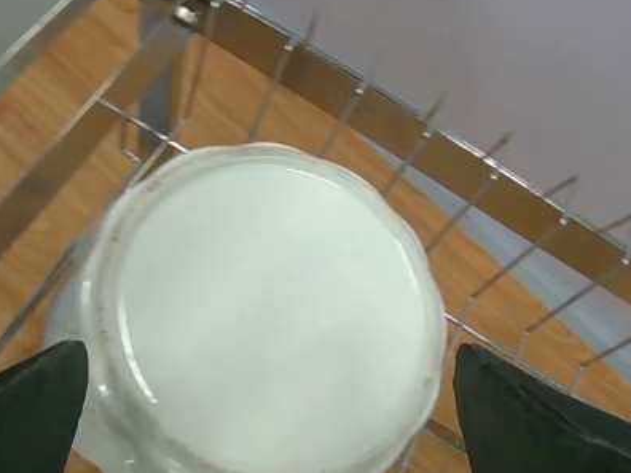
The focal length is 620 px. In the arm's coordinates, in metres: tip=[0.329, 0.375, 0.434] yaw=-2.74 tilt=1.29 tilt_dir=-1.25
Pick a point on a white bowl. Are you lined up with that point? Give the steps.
White bowl: at (252, 301)
Where the gripper would land if it went straight down: (240, 393)
Gap right in the image ≈ 0.002 m
Gap up in the image ≈ 0.028 m
Image right, in the arm's axes = (cos(yaw), sin(yaw)) = (cos(-2.74), sin(-2.74)) = (-0.920, -0.391)
Image up, in the arm's axes = (-sin(yaw), cos(yaw)) = (0.391, -0.920)
Move = gap right * image right + gap up * image up = 0.002 * (-0.920, -0.391) + 0.028 * (0.391, -0.920) = (0.009, -0.027) m
New position = tip + move = (0.329, 0.375) + (0.009, -0.027) = (0.338, 0.348) m
Distance to move = sqrt(0.009^2 + (-0.027)^2) = 0.028 m
Lined up (within 0.02 m)? 0.028 >= 0.02, so no
